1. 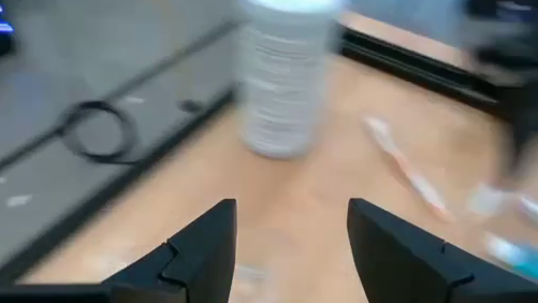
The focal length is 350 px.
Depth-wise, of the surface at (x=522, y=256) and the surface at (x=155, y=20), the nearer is the surface at (x=522, y=256).
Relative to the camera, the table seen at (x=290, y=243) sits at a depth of 391 mm.
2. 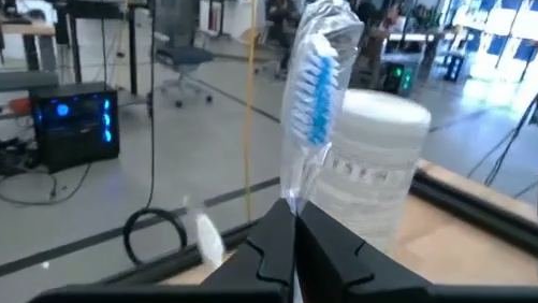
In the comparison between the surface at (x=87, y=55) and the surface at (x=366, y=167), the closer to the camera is the surface at (x=366, y=167).
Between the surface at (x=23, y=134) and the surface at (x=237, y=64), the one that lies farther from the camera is the surface at (x=237, y=64).
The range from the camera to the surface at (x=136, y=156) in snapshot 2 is 2434 mm.
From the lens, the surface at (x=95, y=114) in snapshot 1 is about 1699 mm away.
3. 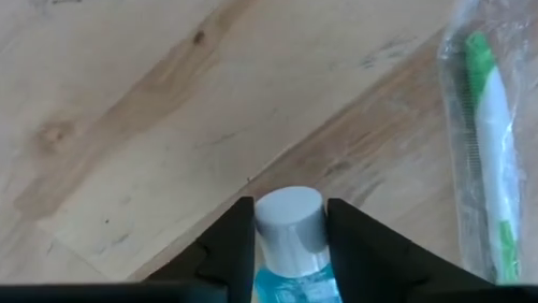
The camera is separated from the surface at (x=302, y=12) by 99 mm.
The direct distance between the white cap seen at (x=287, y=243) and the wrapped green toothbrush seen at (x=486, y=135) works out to 69 mm.
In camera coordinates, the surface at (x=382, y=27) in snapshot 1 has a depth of 702 mm.
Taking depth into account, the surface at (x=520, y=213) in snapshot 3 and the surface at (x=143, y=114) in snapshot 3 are 131 mm apart.
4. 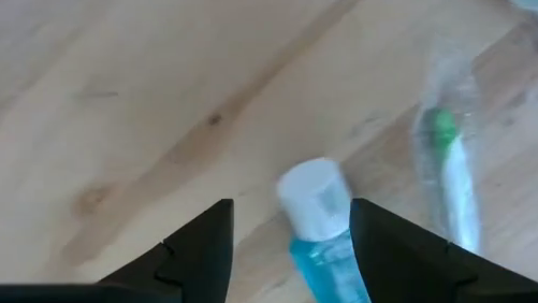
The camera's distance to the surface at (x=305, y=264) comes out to 138 mm.
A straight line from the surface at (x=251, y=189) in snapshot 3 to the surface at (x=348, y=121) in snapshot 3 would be 39 mm long.
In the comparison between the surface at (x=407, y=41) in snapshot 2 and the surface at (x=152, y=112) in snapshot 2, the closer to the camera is the surface at (x=152, y=112) in snapshot 2.
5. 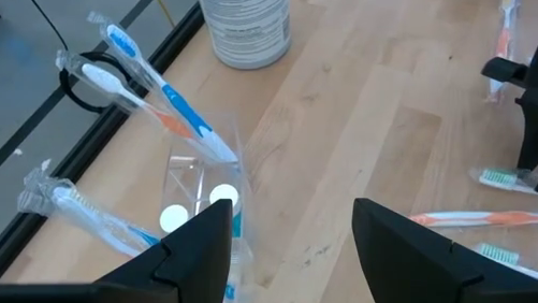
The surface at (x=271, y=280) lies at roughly 327 mm from the camera.
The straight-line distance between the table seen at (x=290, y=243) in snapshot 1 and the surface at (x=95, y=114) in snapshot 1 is 1606 mm.
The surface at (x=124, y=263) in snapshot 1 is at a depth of 364 mm.
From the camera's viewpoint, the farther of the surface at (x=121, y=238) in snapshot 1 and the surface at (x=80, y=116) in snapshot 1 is the surface at (x=80, y=116) in snapshot 1.
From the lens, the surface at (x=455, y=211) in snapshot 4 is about 137 mm away.
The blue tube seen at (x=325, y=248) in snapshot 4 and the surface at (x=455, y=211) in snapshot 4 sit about 53 mm from each other.
